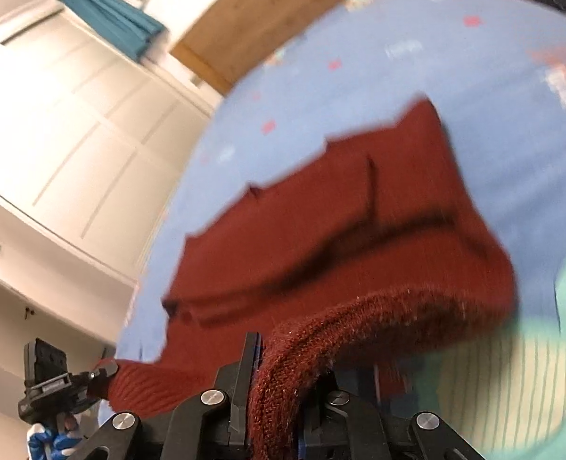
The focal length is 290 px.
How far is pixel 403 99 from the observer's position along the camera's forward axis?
0.400 m

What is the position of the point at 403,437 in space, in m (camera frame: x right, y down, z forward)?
(0.032, 0.052, 0.057)

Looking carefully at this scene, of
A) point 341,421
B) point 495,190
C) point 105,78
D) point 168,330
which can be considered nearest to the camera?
point 341,421

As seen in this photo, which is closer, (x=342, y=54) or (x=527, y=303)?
(x=527, y=303)

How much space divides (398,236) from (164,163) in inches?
67.10

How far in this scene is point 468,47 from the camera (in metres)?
0.360

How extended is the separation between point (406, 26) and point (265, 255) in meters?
0.692

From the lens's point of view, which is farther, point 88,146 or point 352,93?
point 88,146

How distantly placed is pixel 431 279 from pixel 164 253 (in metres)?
0.776

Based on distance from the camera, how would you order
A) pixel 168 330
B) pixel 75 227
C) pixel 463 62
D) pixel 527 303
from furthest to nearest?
pixel 75 227, pixel 168 330, pixel 463 62, pixel 527 303

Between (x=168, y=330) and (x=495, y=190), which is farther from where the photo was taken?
(x=168, y=330)

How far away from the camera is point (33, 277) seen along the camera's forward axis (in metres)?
1.304

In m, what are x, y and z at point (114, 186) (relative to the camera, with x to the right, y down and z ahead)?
(-0.890, -0.255, 1.370)

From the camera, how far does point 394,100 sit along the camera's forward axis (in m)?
0.415

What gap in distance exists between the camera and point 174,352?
424 mm

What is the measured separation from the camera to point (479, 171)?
245 millimetres

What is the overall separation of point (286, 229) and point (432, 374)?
21.7 cm

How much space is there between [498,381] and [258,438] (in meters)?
0.173

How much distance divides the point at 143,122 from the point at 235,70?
686 millimetres

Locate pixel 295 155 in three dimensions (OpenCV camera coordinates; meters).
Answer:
(0.023, -0.140, 0.539)

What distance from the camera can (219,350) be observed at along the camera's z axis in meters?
0.344

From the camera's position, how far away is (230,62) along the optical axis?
171.0cm

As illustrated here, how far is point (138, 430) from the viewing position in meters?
0.056
